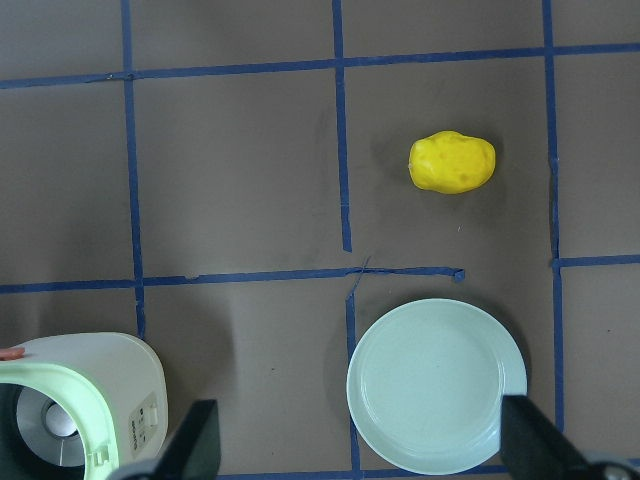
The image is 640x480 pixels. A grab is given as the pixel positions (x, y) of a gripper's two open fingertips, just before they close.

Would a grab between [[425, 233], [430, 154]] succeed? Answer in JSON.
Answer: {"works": false, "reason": "finger_hits_object"}

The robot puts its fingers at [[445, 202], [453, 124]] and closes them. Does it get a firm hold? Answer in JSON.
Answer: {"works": true}

